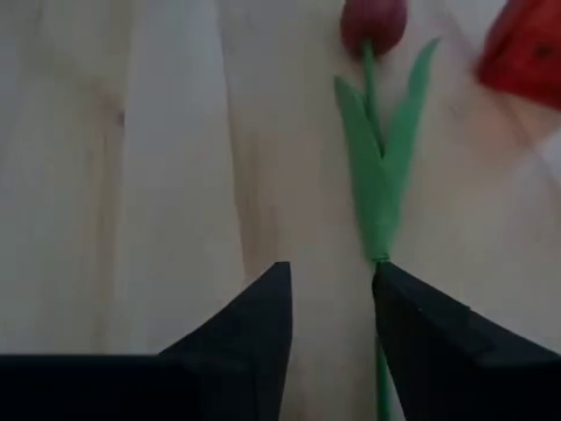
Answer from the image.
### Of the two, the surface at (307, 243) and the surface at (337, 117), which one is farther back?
the surface at (337, 117)

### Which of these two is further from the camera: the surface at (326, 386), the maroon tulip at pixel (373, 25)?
the maroon tulip at pixel (373, 25)

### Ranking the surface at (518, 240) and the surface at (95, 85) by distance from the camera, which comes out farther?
the surface at (95, 85)

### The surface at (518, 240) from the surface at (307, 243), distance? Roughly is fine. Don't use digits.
eight centimetres

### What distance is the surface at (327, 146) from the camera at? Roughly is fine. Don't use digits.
seventeen centimetres

